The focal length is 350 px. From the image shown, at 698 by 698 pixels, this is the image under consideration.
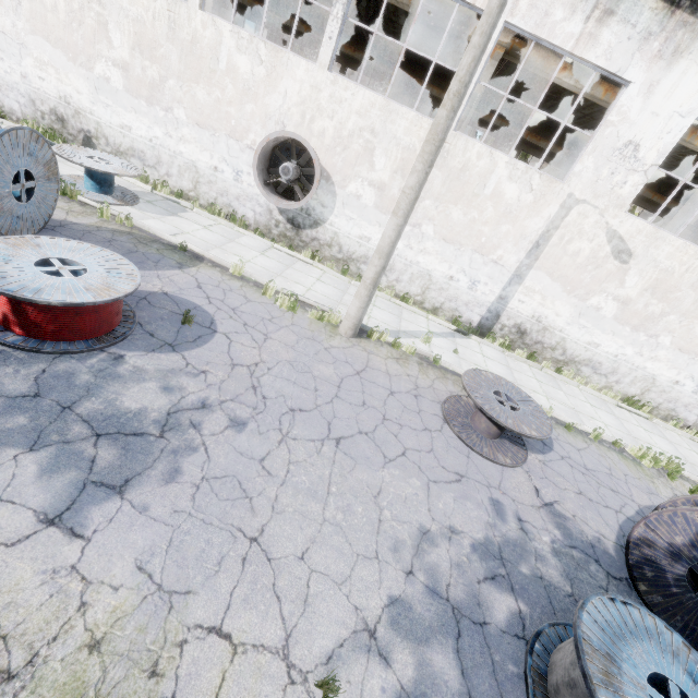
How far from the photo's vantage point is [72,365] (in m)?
5.02

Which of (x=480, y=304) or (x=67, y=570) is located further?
(x=480, y=304)

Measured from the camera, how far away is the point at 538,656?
163 inches

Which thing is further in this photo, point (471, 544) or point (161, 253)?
point (161, 253)

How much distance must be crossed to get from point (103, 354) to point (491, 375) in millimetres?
7697

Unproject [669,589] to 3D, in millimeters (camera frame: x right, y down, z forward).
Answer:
(4804, 3610, 5238)

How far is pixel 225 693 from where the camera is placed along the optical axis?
2.94 meters

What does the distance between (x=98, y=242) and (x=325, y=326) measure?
18.3 ft

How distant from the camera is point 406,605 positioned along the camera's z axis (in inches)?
161

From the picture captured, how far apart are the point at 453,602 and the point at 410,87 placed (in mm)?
30012

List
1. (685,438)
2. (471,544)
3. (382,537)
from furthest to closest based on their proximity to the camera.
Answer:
(685,438), (471,544), (382,537)

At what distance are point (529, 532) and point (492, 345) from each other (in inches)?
301

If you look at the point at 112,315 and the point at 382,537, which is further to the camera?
the point at 112,315

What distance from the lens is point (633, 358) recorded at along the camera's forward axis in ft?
40.9

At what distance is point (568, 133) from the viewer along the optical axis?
24.2 metres

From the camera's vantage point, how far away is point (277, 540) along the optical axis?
13.5 ft

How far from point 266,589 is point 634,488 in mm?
8989

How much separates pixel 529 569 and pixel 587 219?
33.8ft

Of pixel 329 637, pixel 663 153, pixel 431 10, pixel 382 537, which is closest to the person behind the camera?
pixel 329 637

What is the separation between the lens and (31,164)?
6602 mm

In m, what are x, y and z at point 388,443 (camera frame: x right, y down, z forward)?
(0.71, 1.69, 6.27)

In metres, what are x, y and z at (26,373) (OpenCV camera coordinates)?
(-4.28, 0.33, 4.64)

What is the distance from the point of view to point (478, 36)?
19.7 ft
